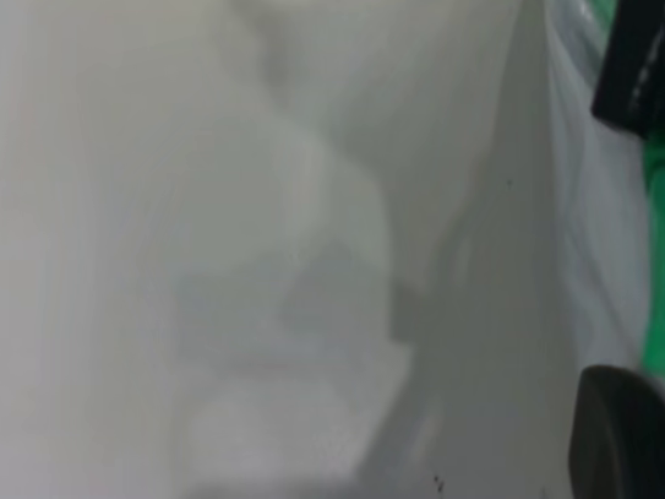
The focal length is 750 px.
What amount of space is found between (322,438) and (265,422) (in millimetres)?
17

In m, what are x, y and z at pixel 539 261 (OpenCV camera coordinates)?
(0.065, 0.004, 0.233)

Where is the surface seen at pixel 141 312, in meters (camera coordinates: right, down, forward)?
(-0.057, 0.019, 0.225)

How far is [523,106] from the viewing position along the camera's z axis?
251 mm

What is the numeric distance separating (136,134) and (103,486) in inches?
4.22

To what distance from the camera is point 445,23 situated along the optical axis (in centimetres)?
26.1

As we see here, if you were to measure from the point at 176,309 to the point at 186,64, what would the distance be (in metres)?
0.083

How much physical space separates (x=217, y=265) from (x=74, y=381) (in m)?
0.052

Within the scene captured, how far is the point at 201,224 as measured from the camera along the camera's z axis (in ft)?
0.769

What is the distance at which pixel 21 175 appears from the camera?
23.8cm

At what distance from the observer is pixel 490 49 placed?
0.846 ft

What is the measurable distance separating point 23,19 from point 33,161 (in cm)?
5.2

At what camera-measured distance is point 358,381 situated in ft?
0.720

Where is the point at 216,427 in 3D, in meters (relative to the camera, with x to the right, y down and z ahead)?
(-0.033, 0.051, 0.215)

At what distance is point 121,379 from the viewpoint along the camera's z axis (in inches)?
8.61

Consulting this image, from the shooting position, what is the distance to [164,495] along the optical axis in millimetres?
209

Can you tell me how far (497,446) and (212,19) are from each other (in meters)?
0.167

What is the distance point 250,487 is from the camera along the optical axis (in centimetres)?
21.0
